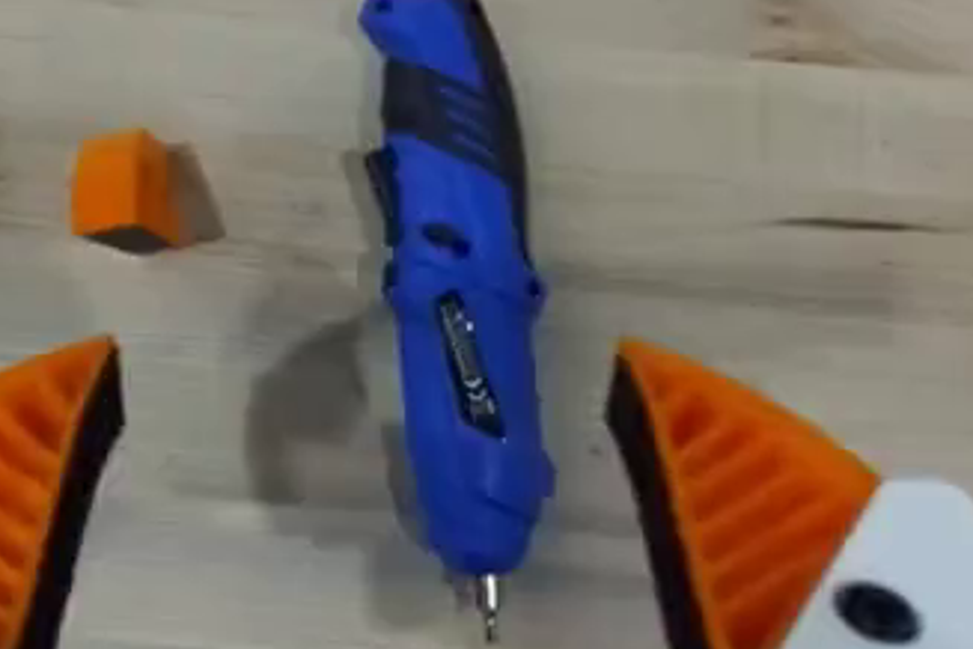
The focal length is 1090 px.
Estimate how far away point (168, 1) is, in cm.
41.7
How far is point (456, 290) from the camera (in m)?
0.371
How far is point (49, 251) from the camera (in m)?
0.416
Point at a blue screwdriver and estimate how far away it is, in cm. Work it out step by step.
Pixel: (462, 290)
Endpoints: (398, 322), (542, 301)
Span in pixels = sqrt((542 - 398)**2 + (322 - 301)**2) = 146 px
Real span ~ 5.1 cm
Depth = focal length * real span / span in pixels = 1090 * 5.1 / 146 = 38.1 cm
